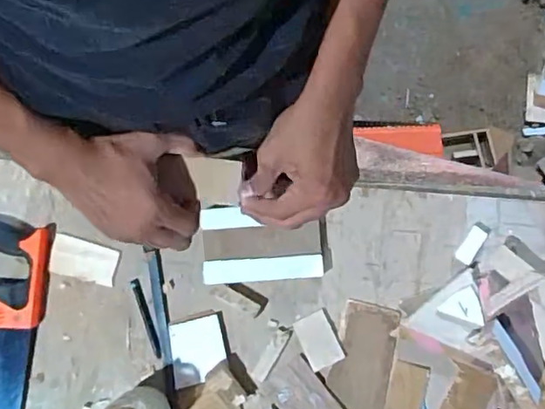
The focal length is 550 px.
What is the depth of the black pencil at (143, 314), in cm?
68.3
